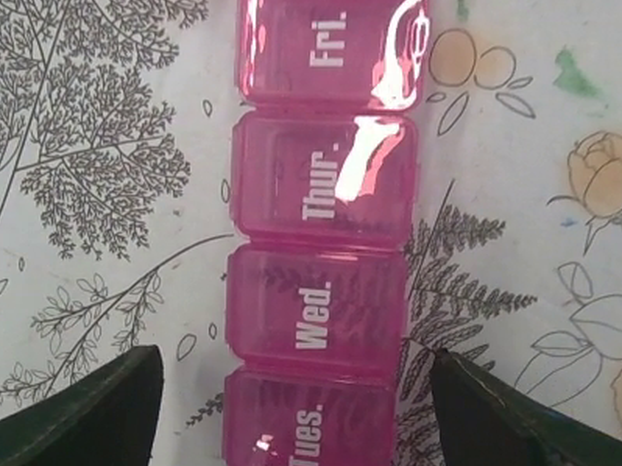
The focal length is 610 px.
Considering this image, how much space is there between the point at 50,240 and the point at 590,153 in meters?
0.140

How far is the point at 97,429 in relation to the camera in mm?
102

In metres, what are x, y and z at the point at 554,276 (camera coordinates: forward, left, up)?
(0.145, -0.058, -0.010)

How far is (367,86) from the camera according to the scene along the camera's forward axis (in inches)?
5.04

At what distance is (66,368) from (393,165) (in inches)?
4.36

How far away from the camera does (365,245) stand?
0.132 m

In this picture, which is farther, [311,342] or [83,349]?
[83,349]

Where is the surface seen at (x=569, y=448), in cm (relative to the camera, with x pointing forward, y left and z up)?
(8.4, -3.7, -3.0)

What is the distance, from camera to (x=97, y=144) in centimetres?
16.4

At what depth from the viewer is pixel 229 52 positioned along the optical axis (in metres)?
0.156

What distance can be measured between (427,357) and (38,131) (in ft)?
0.394

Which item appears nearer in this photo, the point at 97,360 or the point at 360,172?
the point at 360,172

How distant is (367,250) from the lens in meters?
0.132

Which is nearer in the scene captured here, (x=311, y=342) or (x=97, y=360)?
(x=311, y=342)

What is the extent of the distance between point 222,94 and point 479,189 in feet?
0.222

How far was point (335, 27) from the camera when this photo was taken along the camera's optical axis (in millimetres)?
128

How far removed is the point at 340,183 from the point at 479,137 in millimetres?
39

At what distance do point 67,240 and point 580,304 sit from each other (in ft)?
0.440

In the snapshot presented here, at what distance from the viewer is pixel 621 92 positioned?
5.50 inches

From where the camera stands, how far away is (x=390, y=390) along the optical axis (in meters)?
0.132

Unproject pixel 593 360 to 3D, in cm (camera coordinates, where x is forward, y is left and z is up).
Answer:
(14.4, -6.8, -3.1)
